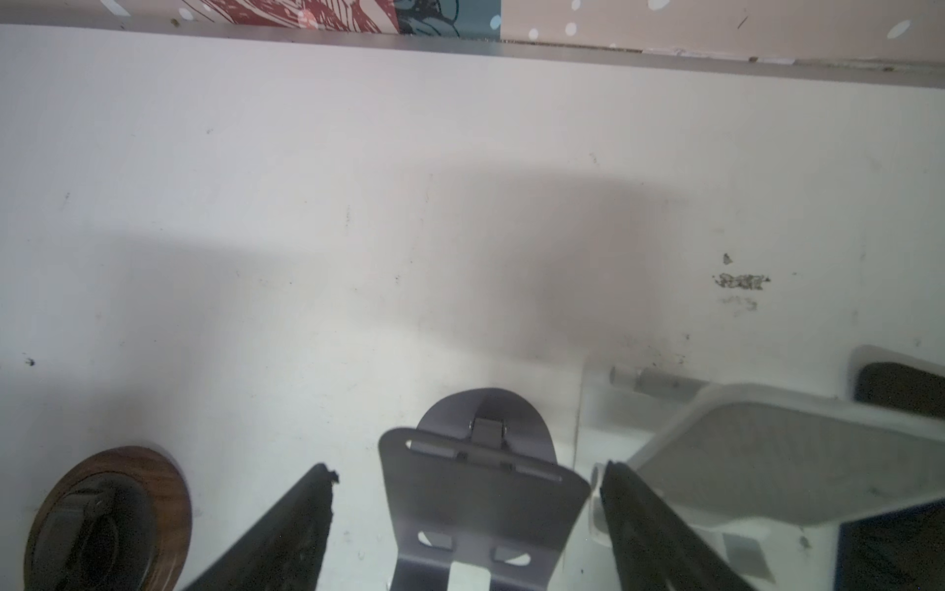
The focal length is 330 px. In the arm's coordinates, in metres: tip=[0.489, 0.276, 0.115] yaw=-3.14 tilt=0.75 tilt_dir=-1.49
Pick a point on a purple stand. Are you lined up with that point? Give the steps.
Purple stand: pixel (480, 507)
Where the gripper would land if it went straight down: (471, 481)
Offset right in the picture ≈ 0.002 m
Offset up in the picture ≈ -0.009 m
Picture right, in the arm's axes = (cos(yaw), sin(yaw)) = (cos(-3.14), sin(-3.14)) = (-1.000, -0.002)
Picture up, in the arm's axes = (-sin(yaw), cos(yaw)) = (0.002, -1.000)
Move = offset right × picture right + offset up × picture up = 0.002 × (-1.000, -0.002) + (-0.009) × (0.002, -1.000) = (-0.002, 0.009) m
Goal = tip + move = (0.489, 0.276) + (-0.002, 0.009) = (0.487, 0.285) m
Distance to move = √((-0.002)² + 0.009²) = 0.009 m
Lined up (within 0.02 m)? 0.009 < 0.02, so yes
